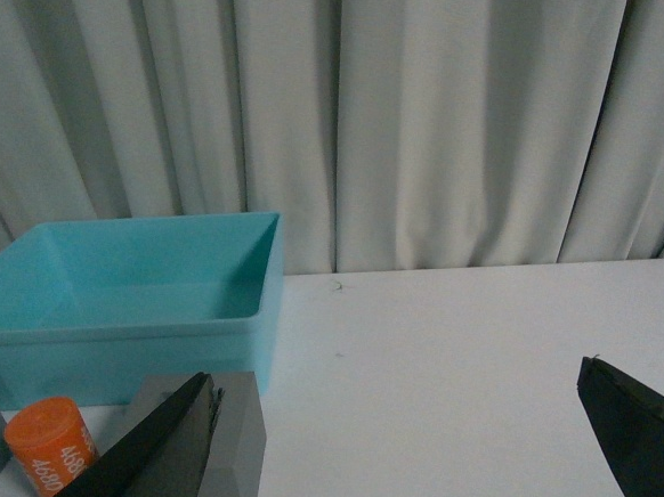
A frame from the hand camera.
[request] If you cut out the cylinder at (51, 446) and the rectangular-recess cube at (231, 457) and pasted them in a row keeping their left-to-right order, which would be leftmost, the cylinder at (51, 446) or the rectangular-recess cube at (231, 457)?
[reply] the cylinder
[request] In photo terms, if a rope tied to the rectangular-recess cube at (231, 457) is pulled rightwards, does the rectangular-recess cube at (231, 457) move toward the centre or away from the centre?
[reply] toward the centre
